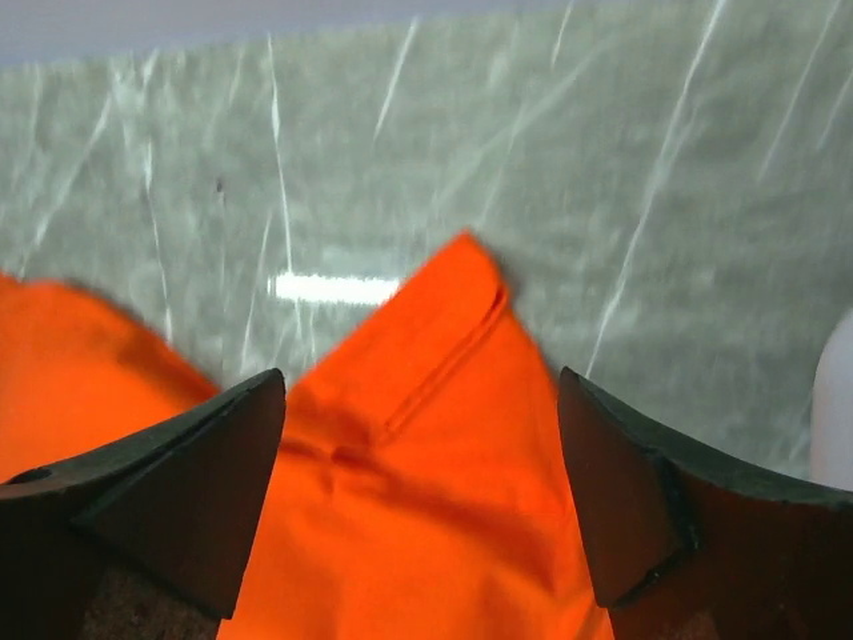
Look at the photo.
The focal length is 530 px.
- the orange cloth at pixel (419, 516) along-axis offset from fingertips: 1.5 cm
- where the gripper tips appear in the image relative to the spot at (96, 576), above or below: above
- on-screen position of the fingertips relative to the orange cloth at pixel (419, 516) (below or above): above
